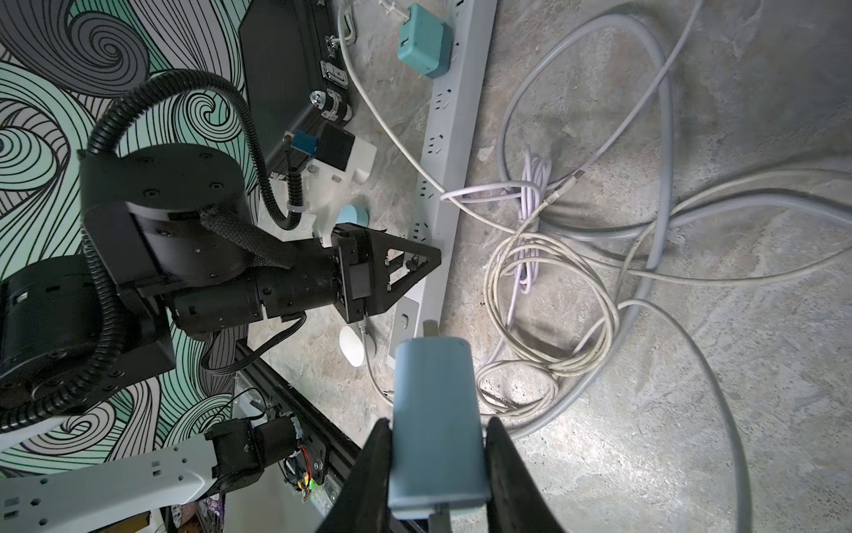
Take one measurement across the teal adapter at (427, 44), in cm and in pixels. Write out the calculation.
Physical size: about 5.3 cm
Edge pixels: (400, 27), (450, 59)
Size in the image = sqrt((450 - 400)^2 + (59 - 27)^2) = 59 px
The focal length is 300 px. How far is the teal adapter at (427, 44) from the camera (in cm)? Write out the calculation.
Distance from the camera = focal length * physical size / size in the image = 300 * 5.3 / 59 = 26.9 cm
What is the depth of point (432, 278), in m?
0.314
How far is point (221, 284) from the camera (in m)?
0.209
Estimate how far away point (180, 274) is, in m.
0.183
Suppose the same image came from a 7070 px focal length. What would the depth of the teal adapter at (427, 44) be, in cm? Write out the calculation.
Distance from the camera = focal length * physical size / size in the image = 7070 * 5.3 / 59 = 635.1 cm
